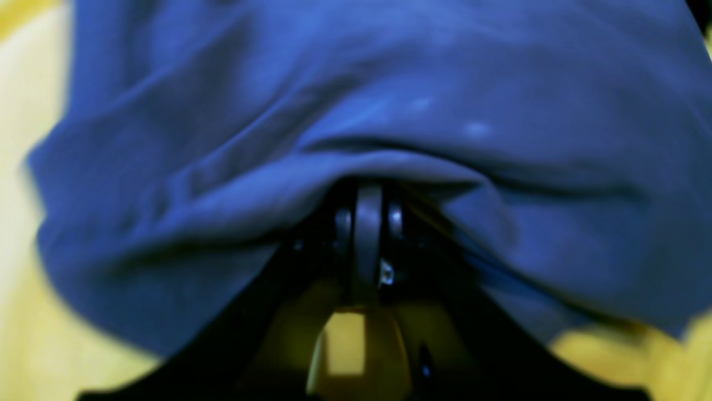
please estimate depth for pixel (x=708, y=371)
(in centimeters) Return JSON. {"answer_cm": 10.1}
